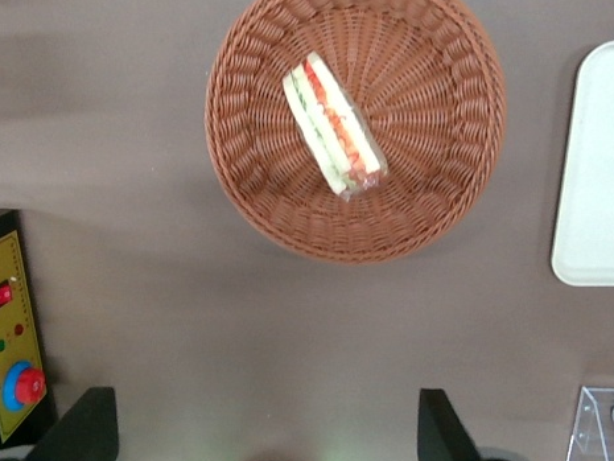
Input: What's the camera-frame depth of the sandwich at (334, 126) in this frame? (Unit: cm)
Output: 46.3 centimeters
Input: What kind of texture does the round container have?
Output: Woven wicker
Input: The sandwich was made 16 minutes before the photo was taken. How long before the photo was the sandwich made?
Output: 16 minutes
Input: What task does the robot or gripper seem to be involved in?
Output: It seems to be moving a sandwich into or out of a basket.
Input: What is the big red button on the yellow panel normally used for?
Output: Emergency stopping a machine
